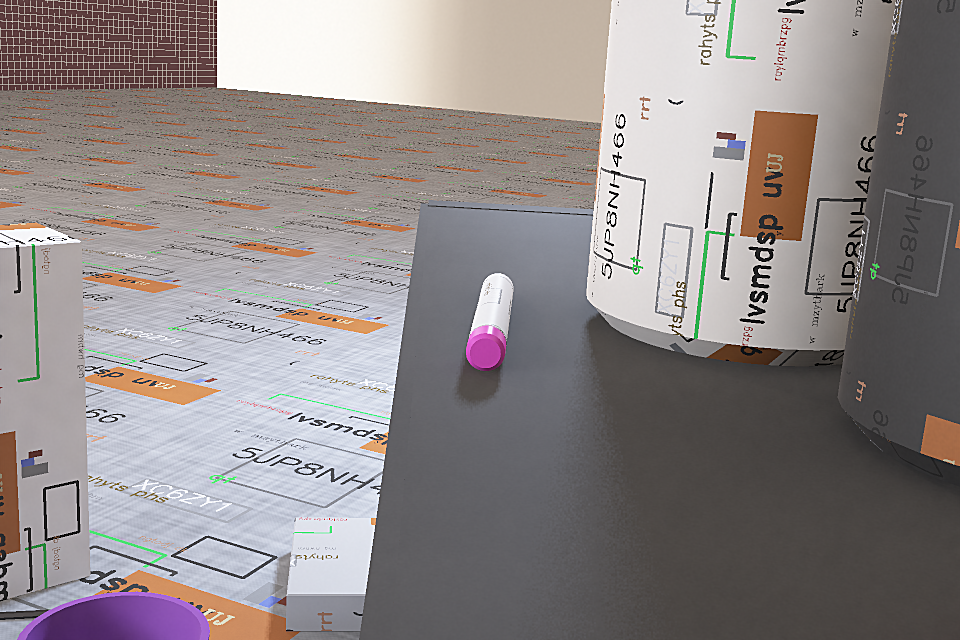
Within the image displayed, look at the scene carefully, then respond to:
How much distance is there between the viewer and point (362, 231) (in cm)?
184.0

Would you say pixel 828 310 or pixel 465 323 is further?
pixel 465 323

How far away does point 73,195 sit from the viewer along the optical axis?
202.0cm

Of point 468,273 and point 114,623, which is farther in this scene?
point 114,623

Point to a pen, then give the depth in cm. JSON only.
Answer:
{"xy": [491, 324], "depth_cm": 26.7}

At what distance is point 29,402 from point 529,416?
0.450 metres

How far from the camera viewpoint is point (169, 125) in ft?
11.464

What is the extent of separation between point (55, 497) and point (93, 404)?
0.328 m

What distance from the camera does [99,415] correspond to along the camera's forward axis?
35.98 inches

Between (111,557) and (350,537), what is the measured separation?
14.7 centimetres

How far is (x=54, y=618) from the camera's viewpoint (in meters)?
0.411

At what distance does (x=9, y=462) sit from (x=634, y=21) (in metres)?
0.462

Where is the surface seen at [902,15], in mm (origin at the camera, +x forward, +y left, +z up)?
(210, -80, 58)

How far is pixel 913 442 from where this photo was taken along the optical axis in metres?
0.207

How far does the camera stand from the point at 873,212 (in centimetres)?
21.9

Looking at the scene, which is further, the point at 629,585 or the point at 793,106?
the point at 793,106

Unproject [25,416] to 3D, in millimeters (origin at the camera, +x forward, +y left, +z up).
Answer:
(602, 247, -52)

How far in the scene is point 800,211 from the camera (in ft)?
0.871
